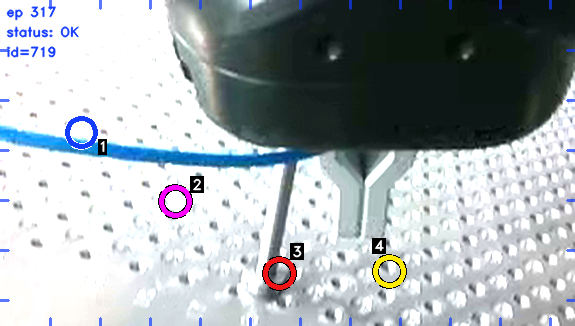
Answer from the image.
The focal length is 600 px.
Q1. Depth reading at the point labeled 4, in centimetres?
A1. In camera coordinates, the point labeled 4 has a depth of 27.0 cm.

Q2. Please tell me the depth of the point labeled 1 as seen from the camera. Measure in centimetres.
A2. The image puts the point labeled 1 at a depth of 32.8 cm.

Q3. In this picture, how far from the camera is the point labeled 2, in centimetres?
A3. The point labeled 2 has a depth from the camera of 28.6 cm.

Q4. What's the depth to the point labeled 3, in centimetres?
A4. The camera sees the point labeled 3 at a depth of 25.1 cm.

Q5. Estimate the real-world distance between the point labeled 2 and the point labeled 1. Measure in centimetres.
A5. The distance of the point labeled 2 from the point labeled 1 is about 7.9 cm.

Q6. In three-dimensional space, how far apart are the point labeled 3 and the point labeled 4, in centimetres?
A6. The Euclidean distance from the point labeled 3 to the point labeled 4 measures 5.4 cm.

